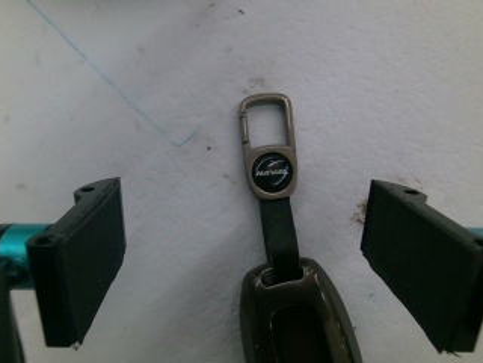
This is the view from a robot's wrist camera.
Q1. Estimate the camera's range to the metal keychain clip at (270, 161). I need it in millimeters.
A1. around 130 mm

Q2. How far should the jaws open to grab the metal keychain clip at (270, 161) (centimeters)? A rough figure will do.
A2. around 2 cm

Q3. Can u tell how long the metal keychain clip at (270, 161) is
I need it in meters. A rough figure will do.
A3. around 0.04 m

